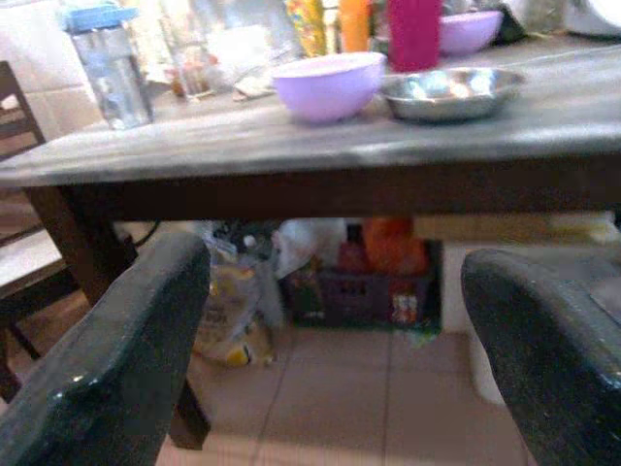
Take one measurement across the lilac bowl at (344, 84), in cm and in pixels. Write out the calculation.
Real span ~ 12.2 cm
Opposite edges: (278, 97), (382, 78)
Span in the image = sqrt((382 - 278)**2 + (97 - 78)**2) = 106 px
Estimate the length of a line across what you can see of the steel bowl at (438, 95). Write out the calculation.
Real span ~ 12.6 cm
Opposite edges: (385, 99), (516, 91)
Span in the image = sqrt((516 - 385)**2 + (99 - 91)**2) = 131 px
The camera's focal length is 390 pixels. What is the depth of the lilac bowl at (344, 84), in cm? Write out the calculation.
Distance from the camera = focal length * real span / span in the image = 390 * 12.2 / 106 = 44.9 cm
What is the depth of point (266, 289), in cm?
105.9
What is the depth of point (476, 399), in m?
0.886
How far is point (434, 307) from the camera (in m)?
1.066
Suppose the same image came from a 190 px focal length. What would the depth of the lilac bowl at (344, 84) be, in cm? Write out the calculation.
Distance from the camera = focal length * real span / span in the image = 190 * 12.2 / 106 = 21.9 cm
